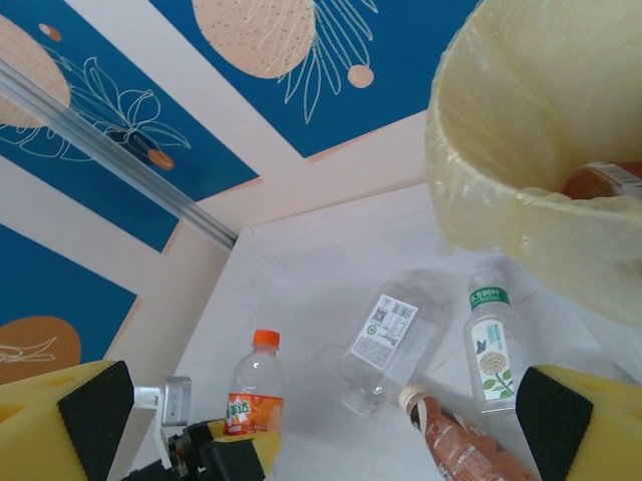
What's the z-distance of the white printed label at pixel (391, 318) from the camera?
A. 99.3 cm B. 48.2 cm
B
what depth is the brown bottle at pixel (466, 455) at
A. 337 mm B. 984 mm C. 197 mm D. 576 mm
A
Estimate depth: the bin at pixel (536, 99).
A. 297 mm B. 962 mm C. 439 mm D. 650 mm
A
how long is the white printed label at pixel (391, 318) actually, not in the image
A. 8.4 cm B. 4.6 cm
A
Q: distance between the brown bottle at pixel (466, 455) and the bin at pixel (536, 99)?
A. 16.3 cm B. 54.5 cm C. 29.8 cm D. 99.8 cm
C
